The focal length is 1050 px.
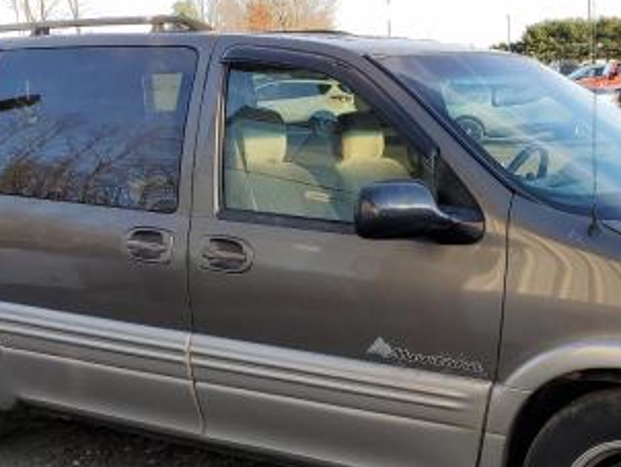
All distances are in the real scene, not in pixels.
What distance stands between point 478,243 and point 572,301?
343mm

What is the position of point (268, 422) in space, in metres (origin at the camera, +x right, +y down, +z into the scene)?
(-0.15, 0.66, 3.64)

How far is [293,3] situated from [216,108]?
112 feet

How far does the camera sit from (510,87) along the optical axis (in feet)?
12.8

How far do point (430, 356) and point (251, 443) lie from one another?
84cm

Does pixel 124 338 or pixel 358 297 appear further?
pixel 124 338

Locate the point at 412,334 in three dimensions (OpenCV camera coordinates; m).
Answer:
(0.32, 0.32, 3.26)

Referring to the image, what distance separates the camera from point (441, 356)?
321cm

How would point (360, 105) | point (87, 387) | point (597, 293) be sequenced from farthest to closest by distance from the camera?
point (87, 387), point (360, 105), point (597, 293)

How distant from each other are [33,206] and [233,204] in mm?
953

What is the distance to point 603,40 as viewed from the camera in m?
71.1

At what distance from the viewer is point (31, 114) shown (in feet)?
14.3

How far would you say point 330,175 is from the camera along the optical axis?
3534mm

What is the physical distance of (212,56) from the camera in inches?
152

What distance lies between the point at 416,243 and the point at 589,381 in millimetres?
676

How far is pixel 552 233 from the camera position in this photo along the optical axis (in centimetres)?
305

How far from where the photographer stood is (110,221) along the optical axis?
3.96 meters

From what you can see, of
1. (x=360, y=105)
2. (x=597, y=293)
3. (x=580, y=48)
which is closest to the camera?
(x=597, y=293)

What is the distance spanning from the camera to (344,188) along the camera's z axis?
3484 mm

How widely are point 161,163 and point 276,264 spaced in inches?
25.7

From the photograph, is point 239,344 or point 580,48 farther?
point 580,48

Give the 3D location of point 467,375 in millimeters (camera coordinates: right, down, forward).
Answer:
(483, 435, 3166)
